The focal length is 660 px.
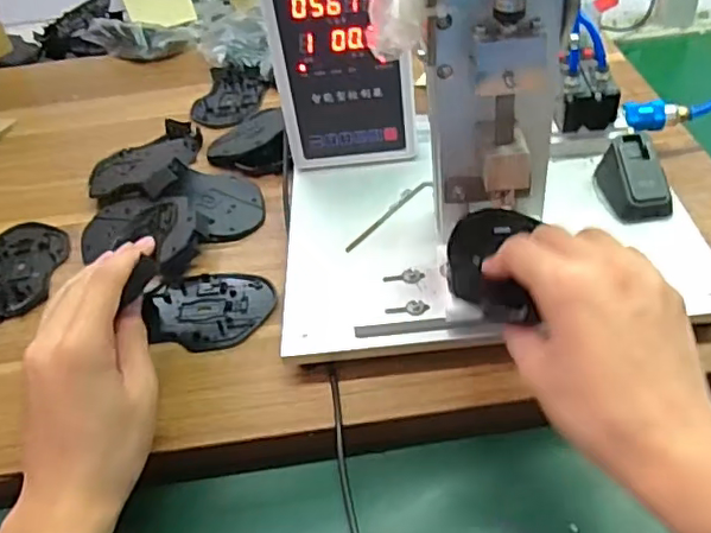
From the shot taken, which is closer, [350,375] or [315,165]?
[350,375]

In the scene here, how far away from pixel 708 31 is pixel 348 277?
632 mm

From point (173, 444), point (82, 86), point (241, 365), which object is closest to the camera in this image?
point (173, 444)

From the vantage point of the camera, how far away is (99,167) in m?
0.65

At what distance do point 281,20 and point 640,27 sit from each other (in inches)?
21.11

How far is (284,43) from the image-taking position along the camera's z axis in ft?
1.65

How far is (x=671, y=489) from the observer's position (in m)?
0.27

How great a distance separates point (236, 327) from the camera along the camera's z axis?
1.594ft

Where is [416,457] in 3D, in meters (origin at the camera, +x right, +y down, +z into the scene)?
(0.038, 0.121, 0.418)

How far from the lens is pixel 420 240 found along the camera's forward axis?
0.48 m

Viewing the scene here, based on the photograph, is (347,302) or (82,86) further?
(82,86)

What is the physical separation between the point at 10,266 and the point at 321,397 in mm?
307

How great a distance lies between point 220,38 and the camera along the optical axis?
30.22 inches

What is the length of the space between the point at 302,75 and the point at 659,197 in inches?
11.23

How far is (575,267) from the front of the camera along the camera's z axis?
30.5 cm

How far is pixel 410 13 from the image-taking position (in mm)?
339

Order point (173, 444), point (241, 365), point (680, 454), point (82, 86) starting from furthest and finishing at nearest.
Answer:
point (82, 86) > point (241, 365) > point (173, 444) > point (680, 454)

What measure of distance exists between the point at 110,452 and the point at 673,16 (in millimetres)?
800

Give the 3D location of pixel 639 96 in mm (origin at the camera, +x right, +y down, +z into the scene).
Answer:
(286, -171, 649)

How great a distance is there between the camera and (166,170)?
1.855 feet

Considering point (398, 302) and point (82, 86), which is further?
point (82, 86)

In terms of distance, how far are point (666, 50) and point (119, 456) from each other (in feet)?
2.66

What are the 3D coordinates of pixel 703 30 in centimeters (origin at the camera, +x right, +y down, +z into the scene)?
(43.0, -29.2, 79.1)
